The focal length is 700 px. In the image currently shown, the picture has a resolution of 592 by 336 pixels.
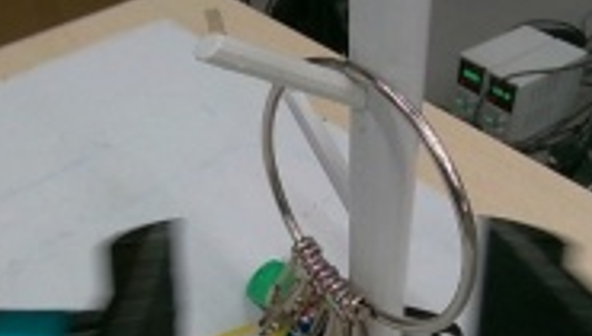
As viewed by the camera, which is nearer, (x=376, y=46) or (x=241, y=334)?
(x=376, y=46)

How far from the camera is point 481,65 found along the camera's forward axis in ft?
4.892

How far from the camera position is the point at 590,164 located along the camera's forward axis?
1478 millimetres

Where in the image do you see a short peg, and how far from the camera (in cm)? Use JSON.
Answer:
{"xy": [283, 62], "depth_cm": 16.8}

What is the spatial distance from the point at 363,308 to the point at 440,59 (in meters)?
1.693

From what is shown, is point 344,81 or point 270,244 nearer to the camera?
point 344,81

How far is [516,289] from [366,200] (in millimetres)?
121

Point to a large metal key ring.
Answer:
[369,193]

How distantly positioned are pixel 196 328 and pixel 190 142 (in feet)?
0.478

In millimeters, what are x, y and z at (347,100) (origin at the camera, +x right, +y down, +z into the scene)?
(13, -17, 186)

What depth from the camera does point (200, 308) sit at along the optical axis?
12.12 inches

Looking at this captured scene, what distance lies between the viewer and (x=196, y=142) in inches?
16.31

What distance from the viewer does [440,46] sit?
191.9 cm

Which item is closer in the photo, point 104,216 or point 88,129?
point 104,216

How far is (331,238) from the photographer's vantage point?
33.9 cm

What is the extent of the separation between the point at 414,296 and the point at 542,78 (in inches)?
49.69

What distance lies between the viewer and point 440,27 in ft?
6.584

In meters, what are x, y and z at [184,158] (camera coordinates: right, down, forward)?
(-0.065, -0.005, 0.402)

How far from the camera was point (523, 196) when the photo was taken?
36.6 centimetres
